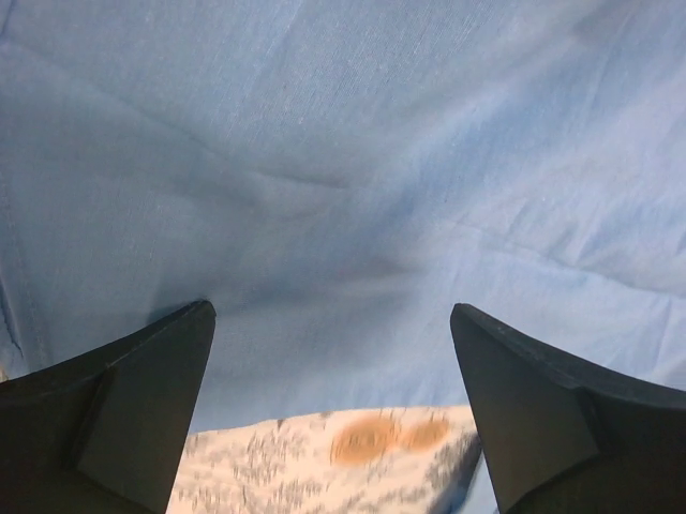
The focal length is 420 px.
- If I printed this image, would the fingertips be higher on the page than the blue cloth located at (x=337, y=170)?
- No.
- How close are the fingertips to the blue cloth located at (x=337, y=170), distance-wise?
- My estimate: 49 mm.
